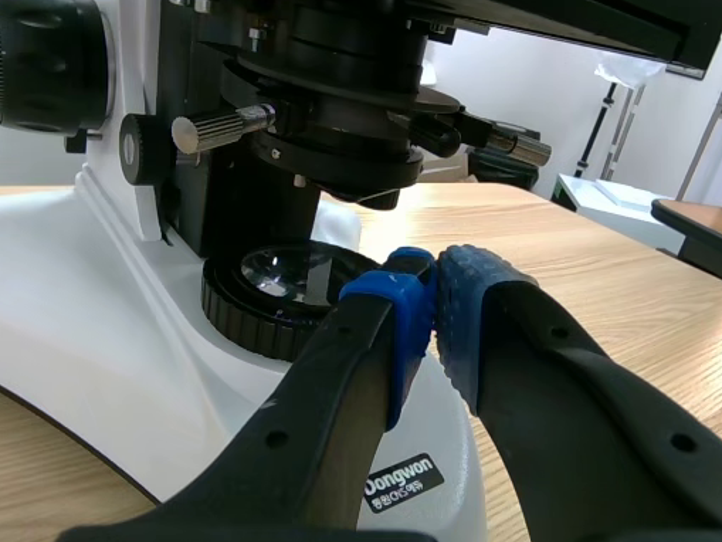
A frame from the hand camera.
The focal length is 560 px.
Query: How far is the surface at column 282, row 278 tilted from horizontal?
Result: 4 degrees
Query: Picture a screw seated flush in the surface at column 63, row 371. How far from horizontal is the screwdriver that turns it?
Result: 4 degrees
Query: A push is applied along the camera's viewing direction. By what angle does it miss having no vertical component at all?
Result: 24 degrees
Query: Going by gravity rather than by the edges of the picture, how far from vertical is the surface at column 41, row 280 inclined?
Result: 63 degrees
